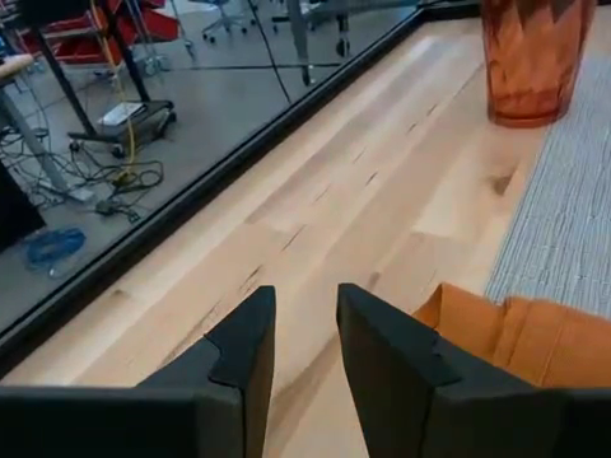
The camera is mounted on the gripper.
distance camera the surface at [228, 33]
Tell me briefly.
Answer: The camera sees the surface at [228, 33] at a depth of 465.8 centimetres.
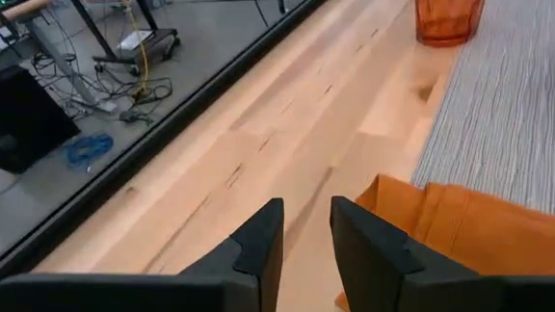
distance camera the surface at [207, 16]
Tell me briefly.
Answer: The camera sees the surface at [207, 16] at a depth of 322.9 centimetres.
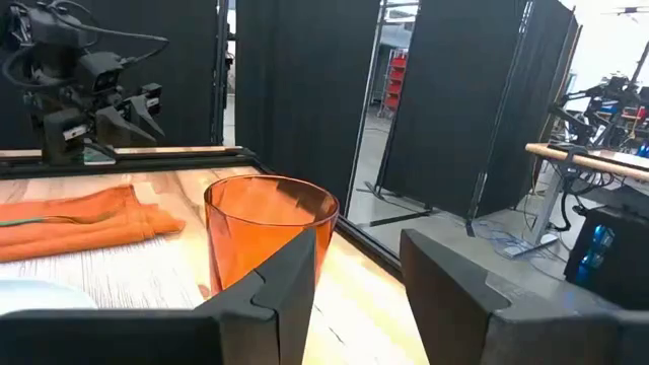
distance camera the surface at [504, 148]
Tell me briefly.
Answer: The camera sees the surface at [504, 148] at a depth of 264.0 centimetres.
